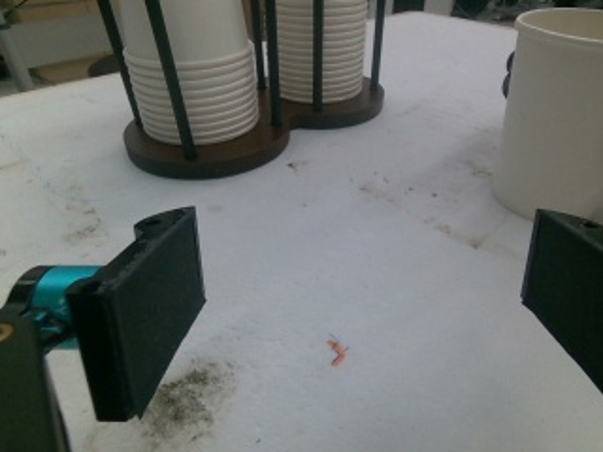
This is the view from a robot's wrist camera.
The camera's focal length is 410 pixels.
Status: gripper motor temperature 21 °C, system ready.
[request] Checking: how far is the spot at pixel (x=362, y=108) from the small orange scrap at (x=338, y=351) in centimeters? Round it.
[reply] 21cm.
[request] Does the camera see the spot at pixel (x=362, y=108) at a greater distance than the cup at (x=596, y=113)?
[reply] Yes.
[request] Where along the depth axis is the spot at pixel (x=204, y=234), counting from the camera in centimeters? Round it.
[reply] 20cm.
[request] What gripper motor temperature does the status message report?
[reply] 21 °C
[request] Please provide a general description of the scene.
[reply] The photo shows a smudged white surface viewed between two dark gripper jaws. Stacks of white cups stand in a rack with a dark base towards the back, and a cream-coloured cylindrical container stands on the right. A small orange scrap and some dark dirt lie on the surface nearer the camera.
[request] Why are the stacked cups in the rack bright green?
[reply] The stacked cups are white, not bright green.
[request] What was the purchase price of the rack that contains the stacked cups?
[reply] The photo cannot show its price.
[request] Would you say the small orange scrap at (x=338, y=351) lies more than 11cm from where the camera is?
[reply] Yes.
